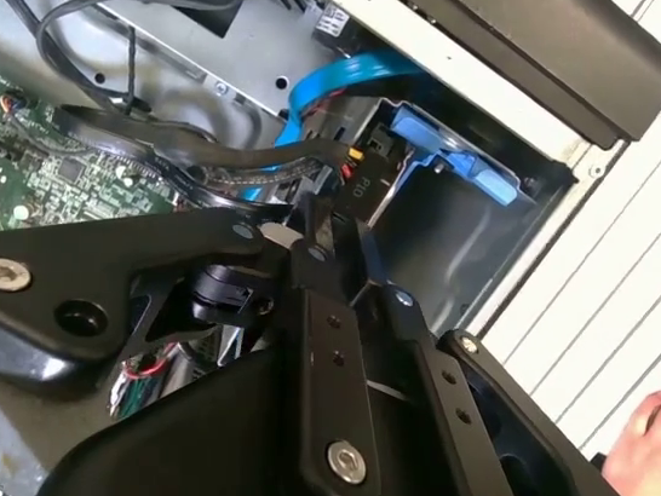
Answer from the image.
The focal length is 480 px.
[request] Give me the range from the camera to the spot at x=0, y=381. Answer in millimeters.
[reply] approx. 65 mm
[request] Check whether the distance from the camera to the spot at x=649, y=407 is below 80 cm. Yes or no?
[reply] yes
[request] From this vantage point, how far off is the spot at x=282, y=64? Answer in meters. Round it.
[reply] approx. 0.20 m
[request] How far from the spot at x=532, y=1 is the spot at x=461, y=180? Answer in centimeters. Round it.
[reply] approx. 11 cm
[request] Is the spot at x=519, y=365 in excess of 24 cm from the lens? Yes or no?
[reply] yes
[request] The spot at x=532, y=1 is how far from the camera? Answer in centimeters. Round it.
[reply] approx. 14 cm
